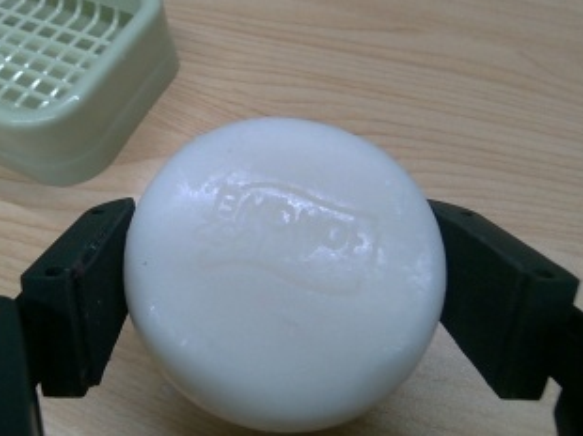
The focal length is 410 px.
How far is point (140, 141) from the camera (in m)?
0.17
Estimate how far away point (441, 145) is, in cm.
16.1
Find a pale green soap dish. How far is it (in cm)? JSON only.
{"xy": [25, 70], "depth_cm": 16.3}
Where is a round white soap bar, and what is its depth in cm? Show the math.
Location: (284, 267)
Endpoints: (136, 215), (431, 333)
Size in pixels = sqrt((431 - 136)**2 + (333 - 215)**2) = 318 px
Real size ~ 5.9 cm
Depth = focal length * real size / size in pixels = 410 * 5.9 / 318 = 7.6 cm
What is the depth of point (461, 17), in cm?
19.7
